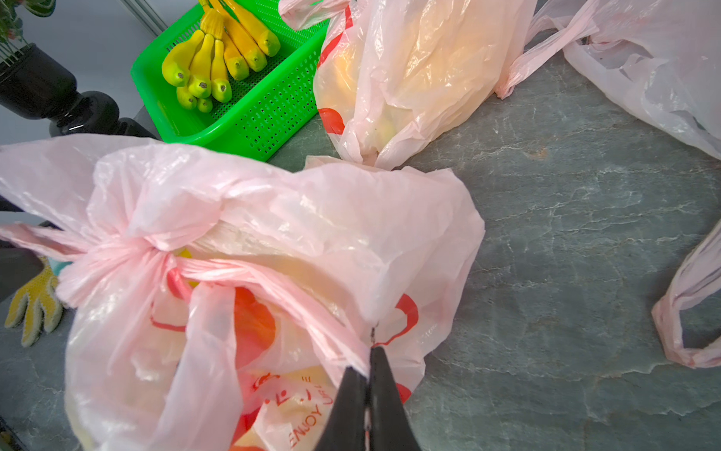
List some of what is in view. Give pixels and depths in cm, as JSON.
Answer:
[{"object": "knot", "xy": [151, 251], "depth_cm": 11.1}]

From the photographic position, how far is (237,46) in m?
0.460

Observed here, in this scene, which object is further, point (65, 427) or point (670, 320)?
point (65, 427)

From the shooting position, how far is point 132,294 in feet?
0.351

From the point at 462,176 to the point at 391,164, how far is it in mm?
76

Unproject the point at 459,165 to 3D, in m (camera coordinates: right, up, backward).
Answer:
(0.105, 0.060, -0.273)

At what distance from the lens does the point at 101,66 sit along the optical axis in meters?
0.571

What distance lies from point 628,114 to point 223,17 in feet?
1.959

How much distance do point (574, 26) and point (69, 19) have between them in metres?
0.875

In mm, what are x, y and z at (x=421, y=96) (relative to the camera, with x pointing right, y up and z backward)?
(51, 101, -214)

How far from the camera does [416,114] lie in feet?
0.718

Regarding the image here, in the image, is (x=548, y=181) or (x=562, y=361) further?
(x=548, y=181)

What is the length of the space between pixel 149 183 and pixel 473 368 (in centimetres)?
22.8

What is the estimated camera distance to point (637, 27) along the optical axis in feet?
0.781

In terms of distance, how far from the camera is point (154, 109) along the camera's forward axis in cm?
34.2

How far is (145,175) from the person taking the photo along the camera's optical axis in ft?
0.356

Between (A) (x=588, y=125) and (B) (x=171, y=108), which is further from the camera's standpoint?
(B) (x=171, y=108)

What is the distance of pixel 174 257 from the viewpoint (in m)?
0.110
